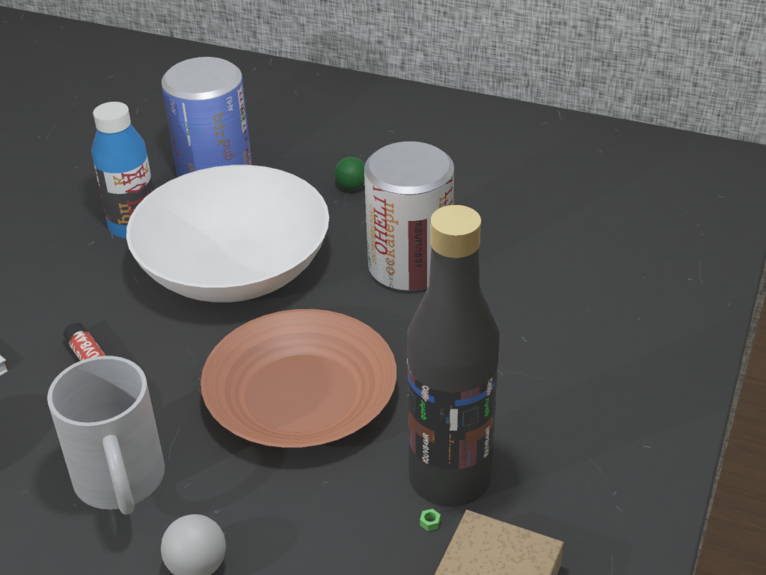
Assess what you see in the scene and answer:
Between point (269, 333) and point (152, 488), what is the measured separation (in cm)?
16.7

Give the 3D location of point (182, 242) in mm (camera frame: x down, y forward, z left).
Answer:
(-40, 1042, 180)

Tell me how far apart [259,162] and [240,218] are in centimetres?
10.9

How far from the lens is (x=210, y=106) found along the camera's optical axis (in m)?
1.05

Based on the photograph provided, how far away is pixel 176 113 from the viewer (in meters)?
1.06

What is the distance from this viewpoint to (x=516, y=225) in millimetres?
1066

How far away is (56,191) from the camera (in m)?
1.12

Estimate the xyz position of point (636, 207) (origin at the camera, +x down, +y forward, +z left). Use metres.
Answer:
(-0.074, 1.083, -0.236)

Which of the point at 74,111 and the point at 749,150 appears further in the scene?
the point at 74,111

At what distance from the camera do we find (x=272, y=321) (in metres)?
0.94

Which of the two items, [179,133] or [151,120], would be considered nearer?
[179,133]

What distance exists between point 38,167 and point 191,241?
218 mm

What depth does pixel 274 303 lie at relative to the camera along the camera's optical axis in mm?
991

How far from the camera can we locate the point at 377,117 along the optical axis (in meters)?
1.21

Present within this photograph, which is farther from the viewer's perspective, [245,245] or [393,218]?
[245,245]

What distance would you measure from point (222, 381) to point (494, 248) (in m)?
0.29

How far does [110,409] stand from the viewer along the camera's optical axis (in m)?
0.85
